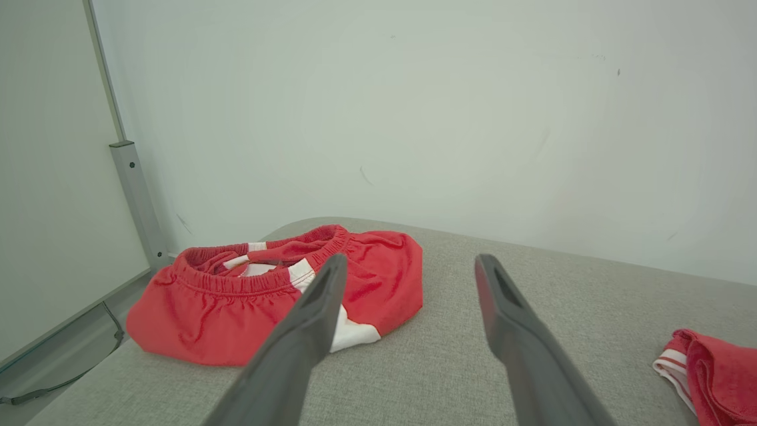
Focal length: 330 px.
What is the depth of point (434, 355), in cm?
23.4
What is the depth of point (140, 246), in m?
0.68
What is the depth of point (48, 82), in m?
0.47
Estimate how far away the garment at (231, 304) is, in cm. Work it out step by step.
Real size ≈ 22.5 cm
Opposite edges: (126, 322), (421, 273)
Size in the image = √((421 − 126)² + (322 − 273)²) = 299 px
Distance from the camera = focal length × real size / size in the image = 330 × 22.5 / 299 = 24.8 cm
